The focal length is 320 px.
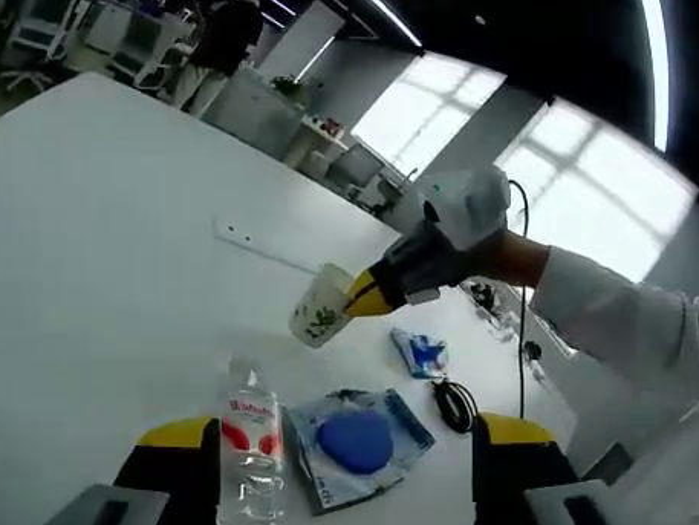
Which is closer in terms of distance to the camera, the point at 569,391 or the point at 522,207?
the point at 569,391

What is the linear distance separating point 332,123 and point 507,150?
80.99 inches

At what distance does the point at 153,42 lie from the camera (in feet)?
5.540

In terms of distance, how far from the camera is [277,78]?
3241mm

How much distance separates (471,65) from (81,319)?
174.78 inches

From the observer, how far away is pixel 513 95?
2800mm

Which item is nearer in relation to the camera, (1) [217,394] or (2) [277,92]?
(1) [217,394]

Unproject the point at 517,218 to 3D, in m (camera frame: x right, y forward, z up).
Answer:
(1.464, 2.521, 0.400)

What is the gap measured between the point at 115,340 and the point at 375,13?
566.2 cm

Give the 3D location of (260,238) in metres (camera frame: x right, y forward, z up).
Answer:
(-0.154, 0.544, 0.043)

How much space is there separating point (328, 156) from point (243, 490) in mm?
3581

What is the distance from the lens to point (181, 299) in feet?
1.027

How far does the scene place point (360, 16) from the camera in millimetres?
4374

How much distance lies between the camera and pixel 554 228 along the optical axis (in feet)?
7.383

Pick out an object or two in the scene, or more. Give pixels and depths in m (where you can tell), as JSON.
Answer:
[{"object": "blue packet", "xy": [360, 443], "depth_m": 0.303}, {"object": "plastic water bottle", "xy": [250, 450]}]

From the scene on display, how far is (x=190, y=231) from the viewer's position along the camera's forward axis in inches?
16.37

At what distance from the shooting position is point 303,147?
3578 mm

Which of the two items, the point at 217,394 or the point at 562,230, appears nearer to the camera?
the point at 217,394
